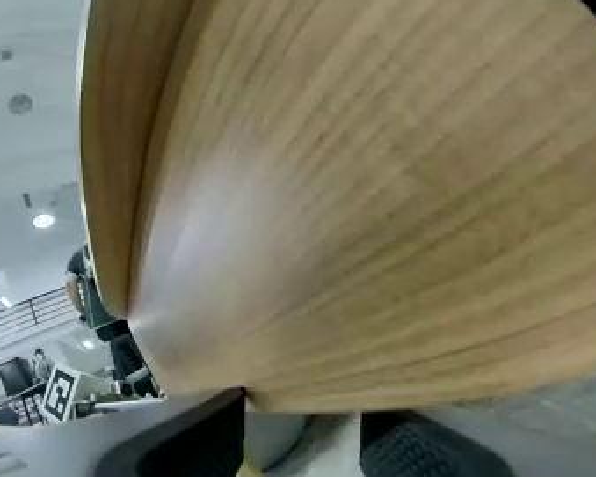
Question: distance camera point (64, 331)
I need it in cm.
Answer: 512.1 centimeters

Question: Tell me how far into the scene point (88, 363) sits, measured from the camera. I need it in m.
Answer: 0.994 meters

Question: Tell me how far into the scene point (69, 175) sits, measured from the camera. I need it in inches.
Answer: 91.0 inches

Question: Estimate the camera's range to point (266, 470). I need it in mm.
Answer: 534 millimeters

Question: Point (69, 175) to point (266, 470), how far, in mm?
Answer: 3194 millimeters

